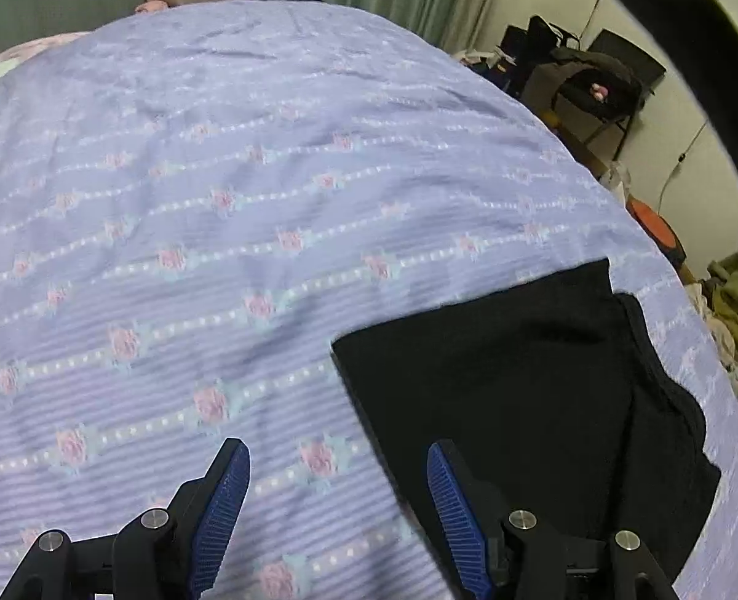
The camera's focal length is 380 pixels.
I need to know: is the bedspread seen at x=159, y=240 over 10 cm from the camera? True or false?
true
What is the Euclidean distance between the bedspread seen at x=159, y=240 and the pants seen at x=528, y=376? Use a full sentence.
distance from the bedspread seen at x=159, y=240 to the pants seen at x=528, y=376 is roughly 27.9 cm
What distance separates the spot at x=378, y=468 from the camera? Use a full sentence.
The camera is separated from the spot at x=378, y=468 by 19.2 cm.
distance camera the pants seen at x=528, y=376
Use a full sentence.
From where the picture was taken, the pants seen at x=528, y=376 is about 23.8 cm away.
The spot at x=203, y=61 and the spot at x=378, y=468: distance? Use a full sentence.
The Euclidean distance from the spot at x=203, y=61 to the spot at x=378, y=468 measures 59.2 cm.
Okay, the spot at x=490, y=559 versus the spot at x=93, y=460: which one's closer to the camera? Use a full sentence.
Between the spot at x=490, y=559 and the spot at x=93, y=460, the one more in the foreground is the spot at x=490, y=559.
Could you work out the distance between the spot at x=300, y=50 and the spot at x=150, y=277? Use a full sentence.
Measured in 3D, the distance from the spot at x=300, y=50 to the spot at x=150, y=277 is 51.6 cm.
